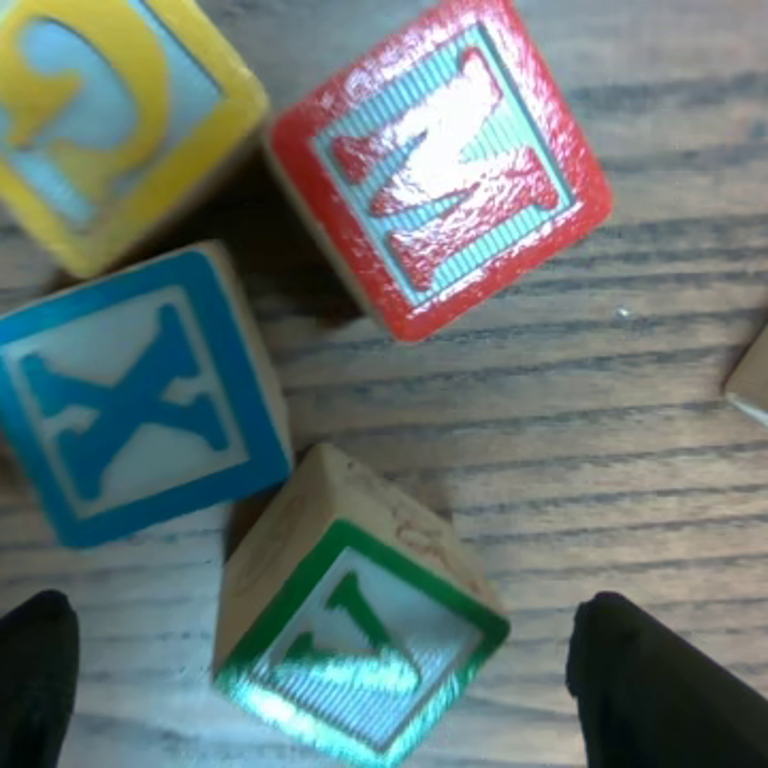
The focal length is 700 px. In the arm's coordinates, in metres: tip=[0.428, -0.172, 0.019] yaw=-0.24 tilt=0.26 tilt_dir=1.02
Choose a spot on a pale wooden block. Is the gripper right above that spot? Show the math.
Pale wooden block: at (361, 626)
Going straight down, the gripper lands at: (311, 630)
Error right in the image ≈ 0.005 m
Error up in the image ≈ 0.003 m
Image right, in the arm's axes = (cos(yaw), sin(yaw)) = (cos(-0.24), sin(-0.24)) = (0.971, -0.238)
Image up, in the arm's axes = (-sin(yaw), cos(yaw)) = (0.238, 0.971)
Move = error right · image right + error up · image up = 0.005 · (0.971, -0.238) + 0.003 · (0.238, 0.971) = (0.006, 0.002) m
Goal = tip + move = (0.428, -0.172) + (0.006, 0.002) = (0.434, -0.170) m
Distance to move = √(0.006² + 0.002²) = 0.006 m
Lined up (within 0.02 m)? 0.006 < 0.02, so yes
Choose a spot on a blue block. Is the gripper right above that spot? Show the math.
Blue block: at (124, 365)
Going straight down, the gripper lands at: (311, 630)
Error right in the image ≈ -0.023 m
Error up in the image ≈ 0.038 m
Image right, in the arm's axes = (cos(yaw), sin(yaw)) = (cos(-0.24), sin(-0.24)) = (0.971, -0.238)
Image up, in the arm's axes = (-sin(yaw), cos(yaw)) = (0.238, 0.971)
Move = error right · image right + error up · image up = -0.023 · (0.971, -0.238) + 0.038 · (0.238, 0.971) = (-0.013, 0.042) m
Goal = tip + move = (0.428, -0.172) + (-0.013, 0.042) = (0.415, -0.130) m
Distance to move = √((-0.013)² + 0.042²) = 0.044 m
Lined up (within 0.02 m)? 0.044 ≥ 0.02, so no
